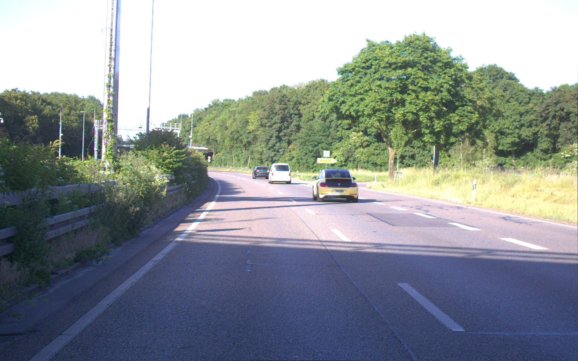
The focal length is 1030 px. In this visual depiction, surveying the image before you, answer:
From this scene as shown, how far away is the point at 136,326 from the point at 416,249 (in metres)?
10.3

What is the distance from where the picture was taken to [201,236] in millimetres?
21632

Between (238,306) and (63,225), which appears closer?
(238,306)

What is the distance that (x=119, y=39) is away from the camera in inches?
1173

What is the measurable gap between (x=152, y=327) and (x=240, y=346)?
1312 mm

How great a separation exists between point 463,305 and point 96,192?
8986mm

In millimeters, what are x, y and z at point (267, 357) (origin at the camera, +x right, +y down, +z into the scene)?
(-156, 1421, 8160)

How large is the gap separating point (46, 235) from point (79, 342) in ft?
13.9

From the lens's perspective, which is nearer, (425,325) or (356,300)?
(425,325)

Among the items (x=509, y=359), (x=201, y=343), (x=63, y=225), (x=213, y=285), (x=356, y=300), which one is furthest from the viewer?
(x=63, y=225)

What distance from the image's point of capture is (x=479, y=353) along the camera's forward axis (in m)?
8.36

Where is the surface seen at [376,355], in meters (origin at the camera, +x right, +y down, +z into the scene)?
(0.72, 1.42, 8.27)

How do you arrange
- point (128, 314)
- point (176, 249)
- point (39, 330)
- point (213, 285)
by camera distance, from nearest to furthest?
point (39, 330) → point (128, 314) → point (213, 285) → point (176, 249)

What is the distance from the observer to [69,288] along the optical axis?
12.6m

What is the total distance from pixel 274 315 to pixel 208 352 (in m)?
2.27

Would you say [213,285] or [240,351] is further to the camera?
[213,285]

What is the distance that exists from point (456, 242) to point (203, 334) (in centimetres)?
1246

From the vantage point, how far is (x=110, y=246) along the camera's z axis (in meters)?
15.8

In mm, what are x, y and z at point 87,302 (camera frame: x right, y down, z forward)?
(-2190, 1365, 11297)

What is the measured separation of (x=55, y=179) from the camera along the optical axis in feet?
46.6

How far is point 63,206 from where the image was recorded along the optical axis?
14336mm

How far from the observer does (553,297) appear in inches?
484

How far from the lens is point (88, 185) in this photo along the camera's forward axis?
56.9ft
